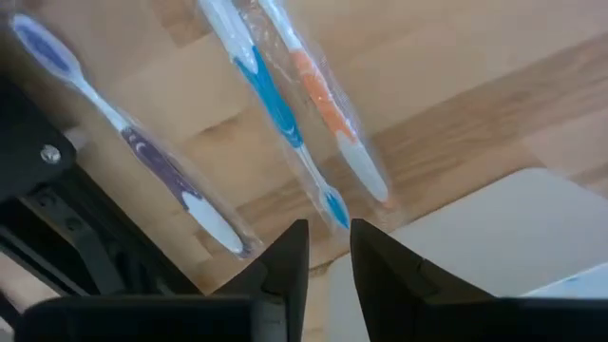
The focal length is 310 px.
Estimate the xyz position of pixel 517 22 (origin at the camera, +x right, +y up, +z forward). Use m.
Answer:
(0.108, 0.078, 0.156)

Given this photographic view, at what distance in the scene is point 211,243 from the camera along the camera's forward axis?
22.4cm

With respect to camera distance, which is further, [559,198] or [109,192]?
[109,192]

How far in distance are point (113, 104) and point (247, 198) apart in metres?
0.094

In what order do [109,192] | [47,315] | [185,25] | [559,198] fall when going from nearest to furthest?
[47,315], [185,25], [559,198], [109,192]

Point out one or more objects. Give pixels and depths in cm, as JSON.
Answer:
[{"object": "blue-handled toothbrush", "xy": [271, 99], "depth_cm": 16.8}, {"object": "orange-handled toothbrush", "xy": [328, 99], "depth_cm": 17.2}, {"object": "white tray", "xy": [494, 228], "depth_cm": 17.8}, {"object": "purple-handled toothbrush", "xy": [143, 153], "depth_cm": 18.3}]

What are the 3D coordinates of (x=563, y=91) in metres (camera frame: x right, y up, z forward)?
(0.149, 0.048, 0.176)

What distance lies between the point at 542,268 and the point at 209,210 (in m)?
0.190

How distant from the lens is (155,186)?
0.643 ft

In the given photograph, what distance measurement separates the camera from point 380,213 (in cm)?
21.6

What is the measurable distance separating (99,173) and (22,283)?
0.404 ft

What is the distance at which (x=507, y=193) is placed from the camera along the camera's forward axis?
192mm

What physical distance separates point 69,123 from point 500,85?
0.244 meters

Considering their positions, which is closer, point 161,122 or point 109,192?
point 161,122

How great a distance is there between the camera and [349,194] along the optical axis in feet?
0.678

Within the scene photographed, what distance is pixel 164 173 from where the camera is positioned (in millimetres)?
191

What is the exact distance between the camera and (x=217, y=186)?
199 millimetres

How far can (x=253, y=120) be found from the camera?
177 mm
